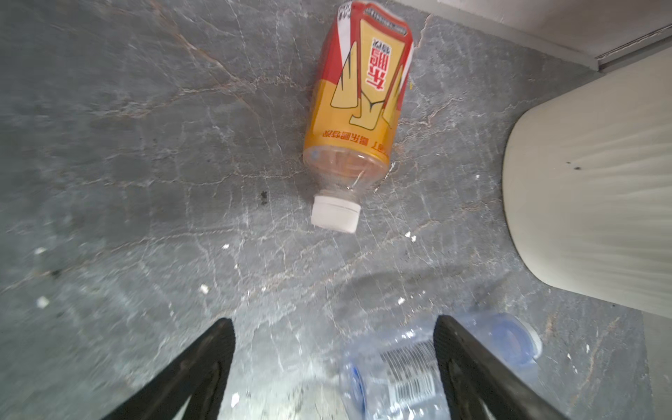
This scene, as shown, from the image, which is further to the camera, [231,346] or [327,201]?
[327,201]

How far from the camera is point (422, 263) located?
0.710 feet

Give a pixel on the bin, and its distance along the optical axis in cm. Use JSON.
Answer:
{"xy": [589, 203], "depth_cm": 19.9}

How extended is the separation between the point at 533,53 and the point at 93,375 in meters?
0.51

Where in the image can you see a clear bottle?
(396, 371)

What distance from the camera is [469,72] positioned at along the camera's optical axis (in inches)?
10.27

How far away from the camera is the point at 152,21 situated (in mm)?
146

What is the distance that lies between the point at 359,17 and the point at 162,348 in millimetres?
218

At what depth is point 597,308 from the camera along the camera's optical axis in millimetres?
334

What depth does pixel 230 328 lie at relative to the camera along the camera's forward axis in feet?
0.29

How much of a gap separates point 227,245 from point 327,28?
178 mm

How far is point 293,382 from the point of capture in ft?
0.54

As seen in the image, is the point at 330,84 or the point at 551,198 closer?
the point at 330,84

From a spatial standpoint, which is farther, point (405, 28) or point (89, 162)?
point (405, 28)

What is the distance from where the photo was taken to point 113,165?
0.441 ft

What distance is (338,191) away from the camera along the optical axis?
144 mm

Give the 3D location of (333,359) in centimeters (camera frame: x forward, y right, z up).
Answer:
(17.7, -0.2, -11.3)

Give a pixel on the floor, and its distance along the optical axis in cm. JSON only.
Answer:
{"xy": [145, 163], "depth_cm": 14.0}

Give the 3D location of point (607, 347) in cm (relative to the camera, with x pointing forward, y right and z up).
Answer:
(33.7, 38.9, -20.0)

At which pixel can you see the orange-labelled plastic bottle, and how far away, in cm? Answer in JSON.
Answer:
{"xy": [358, 109], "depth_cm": 13.6}

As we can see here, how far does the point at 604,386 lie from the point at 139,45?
62.1cm
